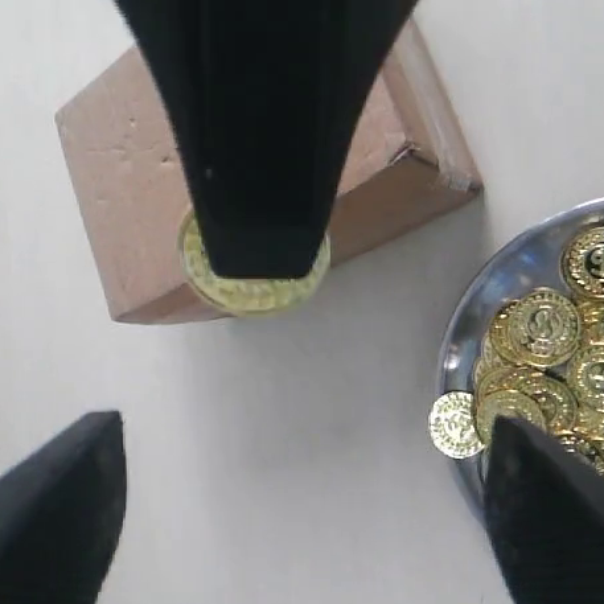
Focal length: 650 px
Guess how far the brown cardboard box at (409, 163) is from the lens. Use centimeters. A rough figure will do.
~27 cm.
